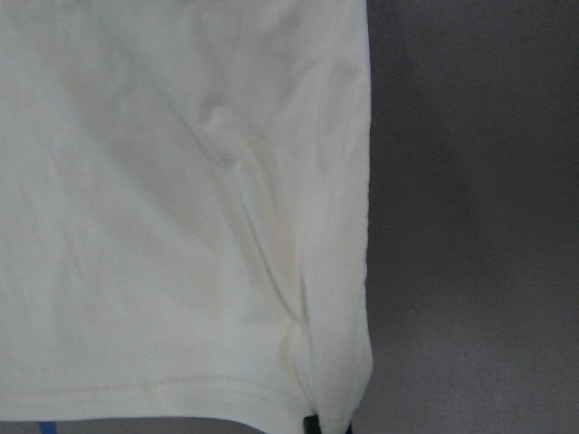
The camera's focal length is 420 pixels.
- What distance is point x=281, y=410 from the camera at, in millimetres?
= 197
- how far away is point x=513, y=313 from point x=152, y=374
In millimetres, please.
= 181
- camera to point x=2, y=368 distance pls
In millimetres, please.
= 230
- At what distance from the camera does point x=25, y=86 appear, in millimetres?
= 200
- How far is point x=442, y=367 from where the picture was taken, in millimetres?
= 202
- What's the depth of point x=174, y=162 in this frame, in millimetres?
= 197
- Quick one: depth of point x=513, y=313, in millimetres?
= 193
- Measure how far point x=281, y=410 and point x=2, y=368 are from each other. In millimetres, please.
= 159
